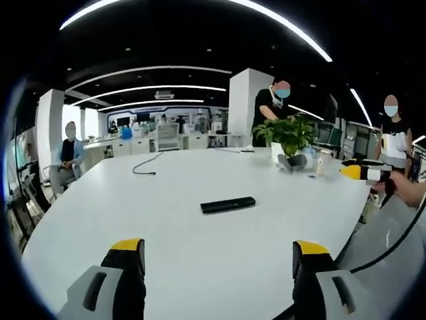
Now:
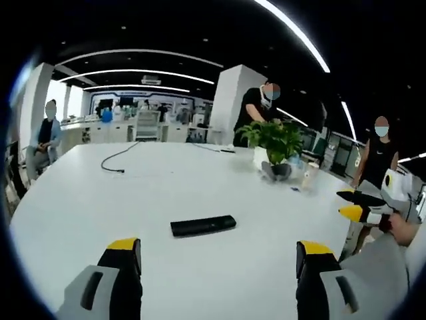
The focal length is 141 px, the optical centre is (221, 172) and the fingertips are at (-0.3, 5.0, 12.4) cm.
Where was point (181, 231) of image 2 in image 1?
[209, 210]
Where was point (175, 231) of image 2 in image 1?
[204, 209]
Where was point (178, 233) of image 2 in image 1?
[206, 211]
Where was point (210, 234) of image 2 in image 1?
[233, 211]
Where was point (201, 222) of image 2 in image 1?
[225, 202]
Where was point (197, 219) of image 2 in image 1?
[222, 201]
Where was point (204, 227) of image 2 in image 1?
[228, 205]
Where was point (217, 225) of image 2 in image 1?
[240, 204]
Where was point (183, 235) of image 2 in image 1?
[211, 212]
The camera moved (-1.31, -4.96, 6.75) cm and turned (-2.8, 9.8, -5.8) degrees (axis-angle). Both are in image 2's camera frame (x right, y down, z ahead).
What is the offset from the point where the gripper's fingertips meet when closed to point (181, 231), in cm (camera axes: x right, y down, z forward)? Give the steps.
Same point in image 1: (209, 210)
Lens distortion: too large to triangulate
Depth by eye ≈ 26.0 cm
Right of the camera ≈ -8.1 cm
Down from the camera ≈ 12.0 cm
From the fingertips = (right, down, depth) − fingertips = (-8.1, 12.0, 26.0) − (-0.3, 5.0, 12.4) = (-7.8, 7.0, 13.6) cm
Would closing now pinch that exact spot? no
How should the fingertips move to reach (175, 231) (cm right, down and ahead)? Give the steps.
Same point in image 1: (204, 209)
Lens distortion: too large to triangulate
Depth by eye ≈ 25.6 cm
Right of the camera ≈ -9.2 cm
Down from the camera ≈ 11.8 cm
From the fingertips = (right, down, depth) − fingertips = (-9.2, 11.8, 25.6) − (-0.3, 5.0, 12.4) = (-8.9, 6.8, 13.2) cm
Would closing now pinch that exact spot? no
